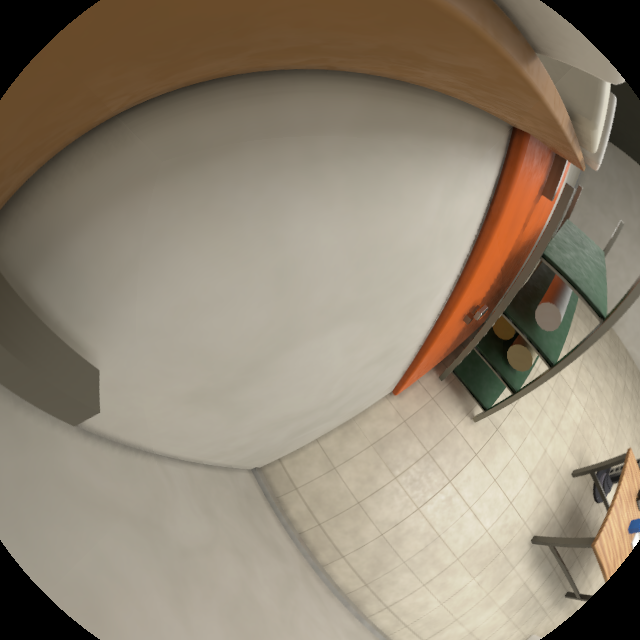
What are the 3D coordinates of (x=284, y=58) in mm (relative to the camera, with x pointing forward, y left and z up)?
(97, 27, 203)

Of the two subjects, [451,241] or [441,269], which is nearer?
[451,241]

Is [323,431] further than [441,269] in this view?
Yes

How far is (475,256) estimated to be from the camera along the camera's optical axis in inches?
27.86

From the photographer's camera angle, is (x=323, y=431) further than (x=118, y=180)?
Yes

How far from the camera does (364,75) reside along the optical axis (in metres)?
0.174

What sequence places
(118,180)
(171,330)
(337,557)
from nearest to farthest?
(118,180), (171,330), (337,557)

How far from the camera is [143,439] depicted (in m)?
0.467

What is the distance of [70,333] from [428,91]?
653mm

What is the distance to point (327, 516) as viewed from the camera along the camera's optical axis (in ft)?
4.255

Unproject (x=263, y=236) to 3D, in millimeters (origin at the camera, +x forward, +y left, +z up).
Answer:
(296, 76, 113)

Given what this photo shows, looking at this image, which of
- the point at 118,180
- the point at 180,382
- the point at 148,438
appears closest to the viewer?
the point at 118,180

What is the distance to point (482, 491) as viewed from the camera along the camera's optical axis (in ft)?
4.085

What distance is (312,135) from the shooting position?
22.1 centimetres

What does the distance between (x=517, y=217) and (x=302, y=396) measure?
1101 millimetres

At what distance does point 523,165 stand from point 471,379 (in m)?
1.740

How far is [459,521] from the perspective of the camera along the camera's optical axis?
112.9 cm

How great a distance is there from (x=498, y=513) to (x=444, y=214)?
2345 mm

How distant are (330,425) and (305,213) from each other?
152.3 centimetres

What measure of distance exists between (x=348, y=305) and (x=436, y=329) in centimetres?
76.3

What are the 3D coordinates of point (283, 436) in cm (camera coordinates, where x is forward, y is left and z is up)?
(110.8, 19.0, -60.7)

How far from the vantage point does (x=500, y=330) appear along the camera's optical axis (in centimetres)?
136.3

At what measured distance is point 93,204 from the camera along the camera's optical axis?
0.452 ft
